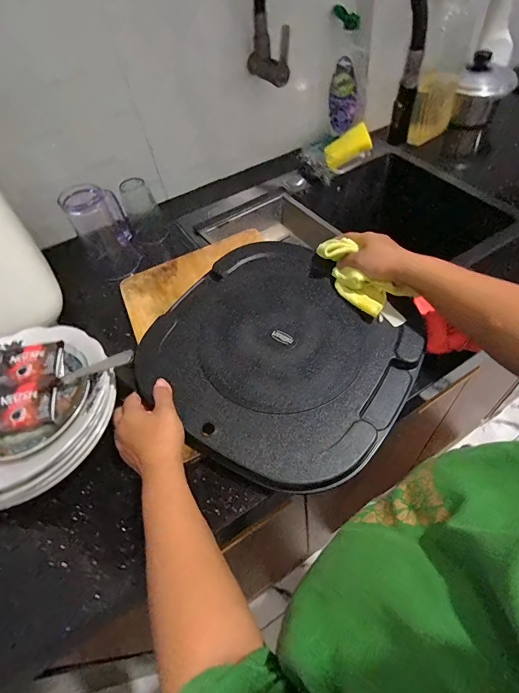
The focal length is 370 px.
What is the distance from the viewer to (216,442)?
16.31 inches

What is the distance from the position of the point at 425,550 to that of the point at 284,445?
0.183 meters

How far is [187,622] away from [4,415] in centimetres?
30.3

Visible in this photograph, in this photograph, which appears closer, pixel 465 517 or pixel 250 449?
pixel 465 517

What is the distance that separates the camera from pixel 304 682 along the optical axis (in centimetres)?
21.0

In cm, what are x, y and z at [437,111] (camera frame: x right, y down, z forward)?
(41.2, -54.0, 83.9)

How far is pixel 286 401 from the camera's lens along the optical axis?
0.436m

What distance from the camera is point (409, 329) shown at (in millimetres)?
476

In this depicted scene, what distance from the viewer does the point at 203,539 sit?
338 millimetres

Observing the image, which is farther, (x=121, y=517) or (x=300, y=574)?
(x=300, y=574)

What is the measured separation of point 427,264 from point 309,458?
277mm

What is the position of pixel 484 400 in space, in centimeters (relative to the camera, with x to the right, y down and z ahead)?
(85.4, 20.3, 132.7)

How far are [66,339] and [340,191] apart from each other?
62.5cm

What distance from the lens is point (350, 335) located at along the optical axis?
47.8 centimetres

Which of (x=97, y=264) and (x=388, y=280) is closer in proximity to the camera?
(x=388, y=280)

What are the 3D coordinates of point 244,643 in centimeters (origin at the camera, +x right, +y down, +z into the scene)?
(-1.1, 22.4, 27.2)

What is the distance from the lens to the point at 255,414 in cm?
43.0

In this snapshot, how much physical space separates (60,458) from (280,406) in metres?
0.239

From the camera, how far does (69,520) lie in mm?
417

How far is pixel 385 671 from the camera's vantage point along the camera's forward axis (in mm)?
187

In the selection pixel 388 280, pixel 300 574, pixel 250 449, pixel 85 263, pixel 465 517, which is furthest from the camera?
pixel 300 574

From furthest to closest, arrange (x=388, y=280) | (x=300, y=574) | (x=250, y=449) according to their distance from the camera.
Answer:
1. (x=300, y=574)
2. (x=388, y=280)
3. (x=250, y=449)

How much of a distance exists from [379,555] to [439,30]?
0.971 metres
